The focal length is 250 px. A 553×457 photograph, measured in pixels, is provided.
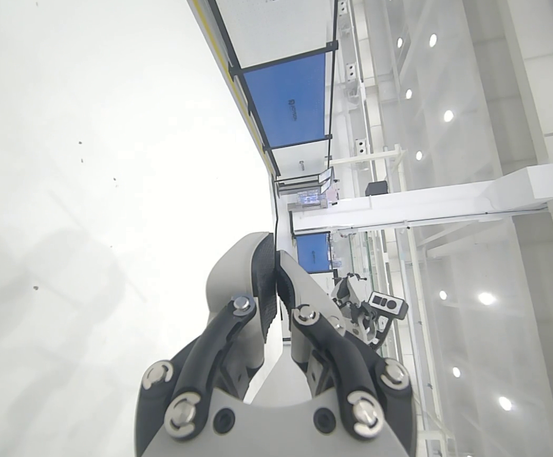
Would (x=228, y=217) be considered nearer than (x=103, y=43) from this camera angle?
No

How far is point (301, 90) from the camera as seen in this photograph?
2.43 meters

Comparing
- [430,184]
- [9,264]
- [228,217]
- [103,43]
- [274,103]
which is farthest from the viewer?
[430,184]

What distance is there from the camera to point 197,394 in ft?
0.21

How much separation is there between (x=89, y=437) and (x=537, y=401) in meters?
4.38

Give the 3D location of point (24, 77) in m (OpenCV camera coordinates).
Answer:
(-0.131, -0.078, 0.125)

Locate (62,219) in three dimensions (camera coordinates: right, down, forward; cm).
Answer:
(-12.2, -0.5, 13.5)

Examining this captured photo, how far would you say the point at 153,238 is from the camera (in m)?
0.21

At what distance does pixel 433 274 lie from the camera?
4.46 m

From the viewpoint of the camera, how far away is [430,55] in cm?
421.6

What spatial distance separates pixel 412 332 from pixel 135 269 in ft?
18.88

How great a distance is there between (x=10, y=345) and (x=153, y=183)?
0.505 ft

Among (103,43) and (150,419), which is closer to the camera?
(150,419)

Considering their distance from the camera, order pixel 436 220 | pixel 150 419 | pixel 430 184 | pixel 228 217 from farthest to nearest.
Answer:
pixel 430 184
pixel 436 220
pixel 228 217
pixel 150 419

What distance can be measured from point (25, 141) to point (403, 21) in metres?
6.66

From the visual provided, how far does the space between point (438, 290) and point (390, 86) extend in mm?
4242

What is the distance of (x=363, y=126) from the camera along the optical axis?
17.112 feet

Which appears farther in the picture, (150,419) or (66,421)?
(66,421)

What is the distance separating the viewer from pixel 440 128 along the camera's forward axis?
4072 millimetres

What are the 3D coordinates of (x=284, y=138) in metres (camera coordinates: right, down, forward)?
(0.105, -1.096, 3.061)

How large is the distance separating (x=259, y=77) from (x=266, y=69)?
4.53 inches

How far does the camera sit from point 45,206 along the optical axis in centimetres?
12.7

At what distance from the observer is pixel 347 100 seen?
5.36 metres
